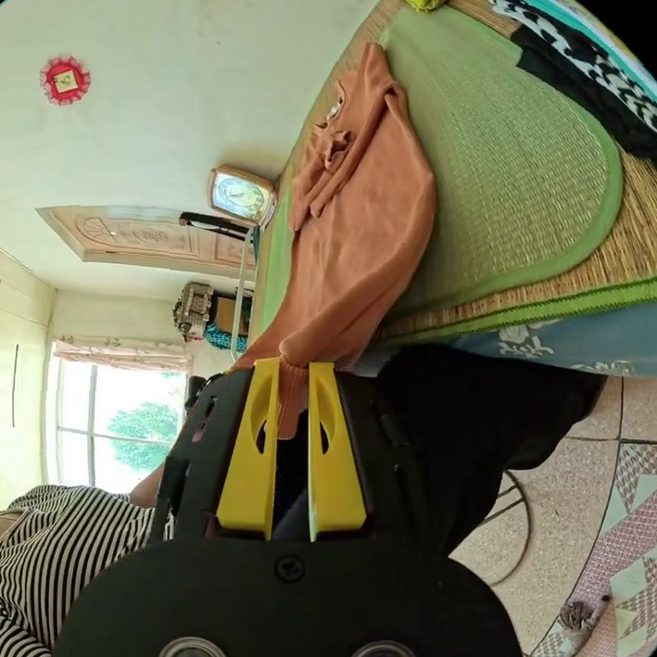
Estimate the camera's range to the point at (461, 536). 23.9 centimetres.
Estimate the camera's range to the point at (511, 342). 20.8 centimetres.
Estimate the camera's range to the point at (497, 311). 18.5 centimetres.
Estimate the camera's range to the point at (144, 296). 278.9 centimetres.
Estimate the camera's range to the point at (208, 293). 253.5 centimetres.
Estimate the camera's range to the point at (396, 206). 33.8 centimetres.
